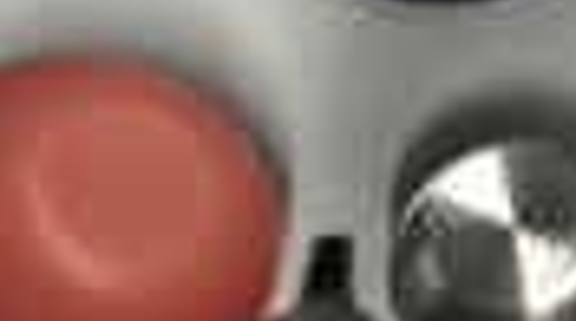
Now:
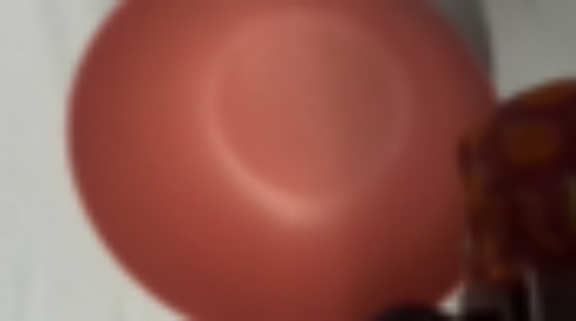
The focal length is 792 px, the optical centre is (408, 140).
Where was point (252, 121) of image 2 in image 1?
[75, 194]
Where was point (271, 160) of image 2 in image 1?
[87, 231]
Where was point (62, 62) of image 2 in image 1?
out of view
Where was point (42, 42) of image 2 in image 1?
out of view
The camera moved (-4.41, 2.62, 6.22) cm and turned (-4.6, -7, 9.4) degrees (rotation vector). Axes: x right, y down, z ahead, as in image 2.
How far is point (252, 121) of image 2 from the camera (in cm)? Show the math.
In image 1: (75, 194)
Lens distortion: small
Without the rotation = (75, 194) rotated by (4.6, 7, -9.4) degrees = (192, 173)
Disparity in x = 192 - 252 = -60 px
Pixels from centre = 192 - 408 = -216 px
Depth = (focal length * move right - pixels from centre * move ahead) / disparity = (792 * (-4.41) - (-216) * 6.22) / (-60) = (-3492.72 - (-1343.52)) / (-60) = -2149.2 / (-60) = 35.8 cm
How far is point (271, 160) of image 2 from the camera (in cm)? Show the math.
In image 1: (87, 231)
Lens distortion: small
Without the rotation = (87, 231) rotated by (4.6, 7, -9.4) degrees = (209, 206)
Disparity in x = 209 - 271 = -62 px
Pixels from centre = 209 - 408 = -199 px
Depth = (focal length * move right - pixels from centre * move ahead) / disparity = (792 * (-4.41) - (-199) * 6.22) / (-62) = (-3492.72 - (-1237.78)) / (-62) = -2254.94 / (-62) = 36.4 cm
